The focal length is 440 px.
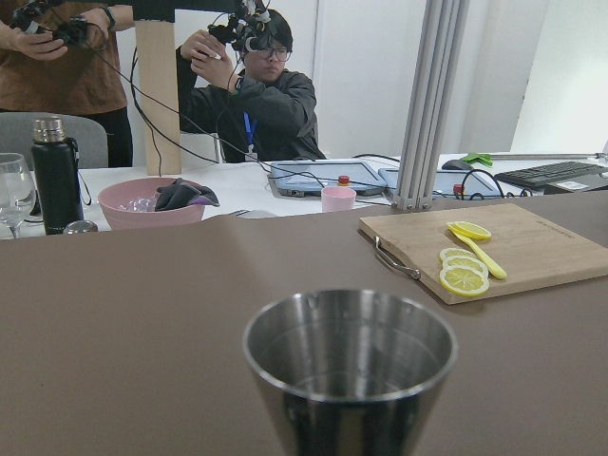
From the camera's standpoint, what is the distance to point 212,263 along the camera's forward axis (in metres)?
0.594

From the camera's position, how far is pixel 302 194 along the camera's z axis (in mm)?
1153

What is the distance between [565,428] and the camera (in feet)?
1.217

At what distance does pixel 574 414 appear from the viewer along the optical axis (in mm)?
386

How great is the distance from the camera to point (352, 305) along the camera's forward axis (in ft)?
0.879

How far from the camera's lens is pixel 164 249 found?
62.3cm

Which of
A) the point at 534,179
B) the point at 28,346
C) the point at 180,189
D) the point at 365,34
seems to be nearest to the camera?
the point at 28,346

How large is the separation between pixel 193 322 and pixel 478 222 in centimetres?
49.9

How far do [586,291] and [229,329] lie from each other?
0.471 m

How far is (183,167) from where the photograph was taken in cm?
133.5

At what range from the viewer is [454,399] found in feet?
1.296

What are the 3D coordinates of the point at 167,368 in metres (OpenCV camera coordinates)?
(-0.127, 0.128, 0.411)

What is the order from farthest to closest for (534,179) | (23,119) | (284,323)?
(534,179)
(23,119)
(284,323)

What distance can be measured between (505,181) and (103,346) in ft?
4.208

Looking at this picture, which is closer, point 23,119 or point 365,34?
point 23,119

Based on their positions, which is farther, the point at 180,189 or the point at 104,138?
the point at 104,138

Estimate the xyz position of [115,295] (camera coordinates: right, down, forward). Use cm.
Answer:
(-21.9, 7.6, 51.1)

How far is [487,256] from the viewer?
23.87 inches

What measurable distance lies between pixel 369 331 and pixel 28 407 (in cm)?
29.6

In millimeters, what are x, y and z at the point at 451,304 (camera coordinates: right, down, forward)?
(178, 89, 534)

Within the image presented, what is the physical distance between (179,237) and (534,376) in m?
0.492

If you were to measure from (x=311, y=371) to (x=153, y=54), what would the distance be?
3.656ft

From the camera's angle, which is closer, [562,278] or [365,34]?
[562,278]
